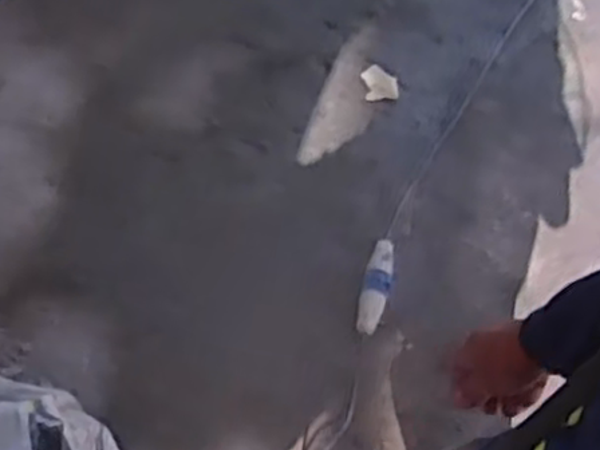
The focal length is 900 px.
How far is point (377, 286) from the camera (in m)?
1.669
